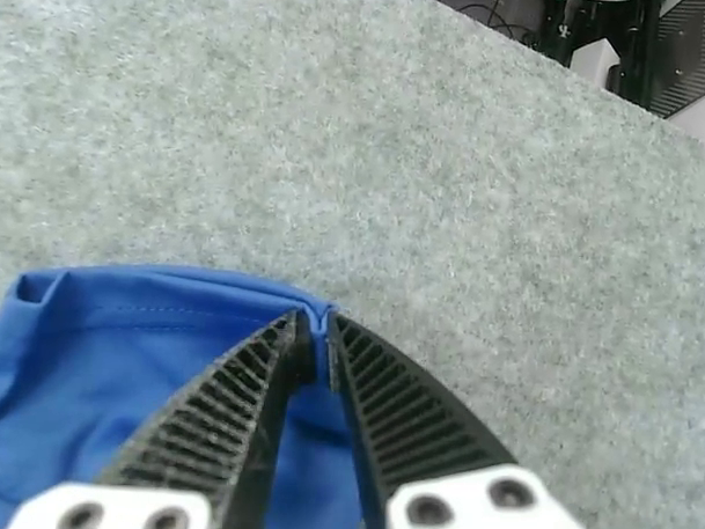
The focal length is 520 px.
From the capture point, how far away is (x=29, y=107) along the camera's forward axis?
168 mm

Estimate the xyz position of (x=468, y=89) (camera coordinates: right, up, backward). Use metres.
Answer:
(0.046, 0.070, -0.207)

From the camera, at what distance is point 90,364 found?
5.83 inches

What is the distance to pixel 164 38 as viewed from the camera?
0.607 ft

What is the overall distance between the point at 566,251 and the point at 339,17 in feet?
0.41

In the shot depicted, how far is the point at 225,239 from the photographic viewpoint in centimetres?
17.0

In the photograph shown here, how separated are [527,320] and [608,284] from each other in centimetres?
3.8

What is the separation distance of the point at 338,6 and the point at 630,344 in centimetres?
16.9

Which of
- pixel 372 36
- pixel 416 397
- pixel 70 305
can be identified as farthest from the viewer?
pixel 372 36

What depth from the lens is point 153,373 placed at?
0.491ft

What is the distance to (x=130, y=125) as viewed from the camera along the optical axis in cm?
17.4

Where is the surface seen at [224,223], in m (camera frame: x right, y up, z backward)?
(-0.042, 0.013, -0.171)

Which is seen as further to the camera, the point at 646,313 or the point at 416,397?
the point at 646,313

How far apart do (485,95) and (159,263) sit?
0.456ft

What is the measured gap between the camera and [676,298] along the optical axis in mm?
200

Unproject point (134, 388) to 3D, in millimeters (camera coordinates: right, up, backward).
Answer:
(-61, -35, -148)

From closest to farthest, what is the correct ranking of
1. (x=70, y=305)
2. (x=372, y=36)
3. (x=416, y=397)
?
(x=416, y=397) → (x=70, y=305) → (x=372, y=36)

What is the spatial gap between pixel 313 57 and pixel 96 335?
0.402ft

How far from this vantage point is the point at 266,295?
148mm

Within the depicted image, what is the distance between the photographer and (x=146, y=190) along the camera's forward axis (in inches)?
6.65

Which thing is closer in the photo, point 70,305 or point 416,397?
point 416,397

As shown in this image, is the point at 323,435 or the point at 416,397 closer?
the point at 416,397

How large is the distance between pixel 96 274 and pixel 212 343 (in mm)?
36
